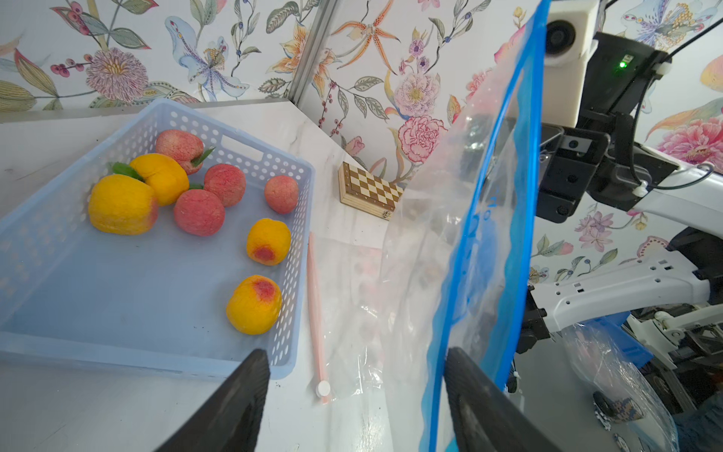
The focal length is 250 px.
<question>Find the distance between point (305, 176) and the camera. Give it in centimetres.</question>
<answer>around 46.7 cm</answer>
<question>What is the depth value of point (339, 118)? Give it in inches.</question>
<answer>around 31.9 in</answer>
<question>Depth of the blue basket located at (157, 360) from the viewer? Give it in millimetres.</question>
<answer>around 195 mm</answer>
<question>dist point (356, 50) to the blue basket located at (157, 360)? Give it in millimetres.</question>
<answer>around 774 mm</answer>
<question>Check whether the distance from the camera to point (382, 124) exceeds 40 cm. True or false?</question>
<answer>true</answer>
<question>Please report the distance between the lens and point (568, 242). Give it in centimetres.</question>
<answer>around 67.2 cm</answer>
